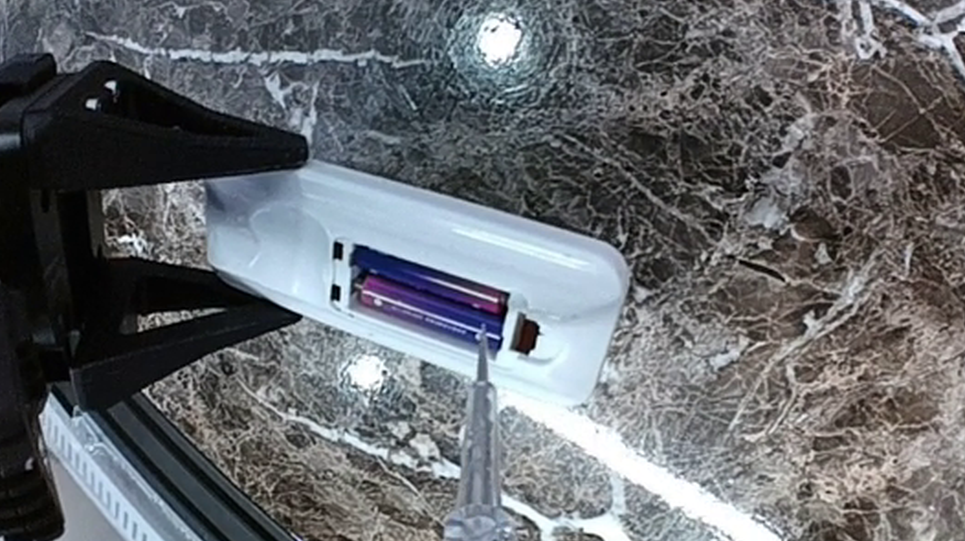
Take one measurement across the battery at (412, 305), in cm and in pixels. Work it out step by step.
Physical span ≈ 4.3 cm
Edge pixels: (359, 287), (501, 335)
Span in pixels = sqrt((501 - 359)^2 + (335 - 287)^2) = 150 px
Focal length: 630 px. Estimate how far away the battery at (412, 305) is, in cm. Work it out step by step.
Depth = focal length * physical span / span in pixels = 630 * 4.3 / 150 = 18.1 cm
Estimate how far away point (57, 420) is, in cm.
39.5
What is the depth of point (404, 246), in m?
0.17
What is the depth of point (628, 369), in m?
0.22
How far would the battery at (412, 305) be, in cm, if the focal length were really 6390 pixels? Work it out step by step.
Depth = focal length * physical span / span in pixels = 6390 * 4.3 / 150 = 183.2 cm
